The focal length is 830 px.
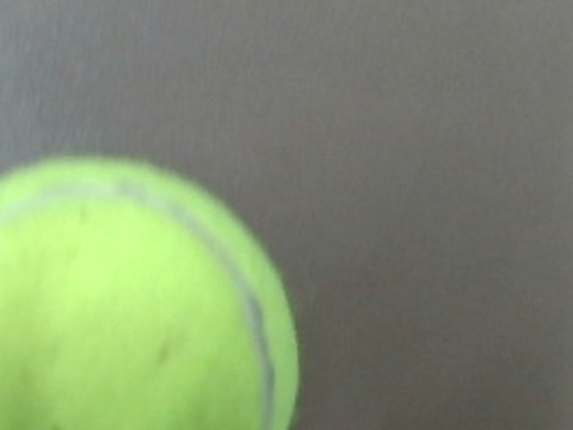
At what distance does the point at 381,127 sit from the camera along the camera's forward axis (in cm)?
17.0

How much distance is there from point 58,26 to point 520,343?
0.360ft

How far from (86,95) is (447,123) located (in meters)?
0.071

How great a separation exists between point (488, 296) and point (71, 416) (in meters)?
0.097

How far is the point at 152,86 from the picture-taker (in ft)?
0.530

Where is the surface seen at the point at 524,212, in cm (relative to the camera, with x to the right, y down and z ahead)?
(4.6, 0.0, 17.5)

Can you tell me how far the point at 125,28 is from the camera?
16.1 cm

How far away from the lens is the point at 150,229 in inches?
4.43

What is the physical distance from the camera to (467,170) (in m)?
0.173

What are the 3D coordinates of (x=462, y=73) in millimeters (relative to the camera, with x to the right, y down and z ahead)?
(34, -27, 175)

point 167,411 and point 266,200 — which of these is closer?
point 167,411

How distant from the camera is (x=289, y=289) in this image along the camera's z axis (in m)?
0.164

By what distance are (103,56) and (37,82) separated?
0.53 inches

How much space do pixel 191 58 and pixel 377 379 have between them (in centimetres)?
7.2

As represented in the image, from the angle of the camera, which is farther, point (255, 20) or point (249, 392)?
point (255, 20)

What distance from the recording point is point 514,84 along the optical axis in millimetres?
177

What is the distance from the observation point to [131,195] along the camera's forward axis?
0.115m

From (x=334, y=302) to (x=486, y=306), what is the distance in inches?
1.21

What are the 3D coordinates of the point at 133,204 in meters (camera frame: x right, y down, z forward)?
(-0.021, -0.001, 0.114)

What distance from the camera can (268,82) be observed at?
6.55 inches
